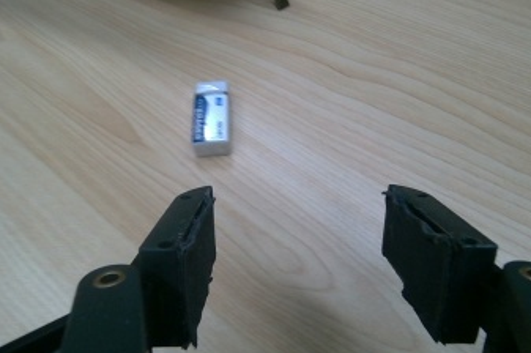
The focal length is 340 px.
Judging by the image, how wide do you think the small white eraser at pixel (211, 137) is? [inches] It's about 0.7 inches across.
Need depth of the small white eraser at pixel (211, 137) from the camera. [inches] I'd estimate 6.5 inches.
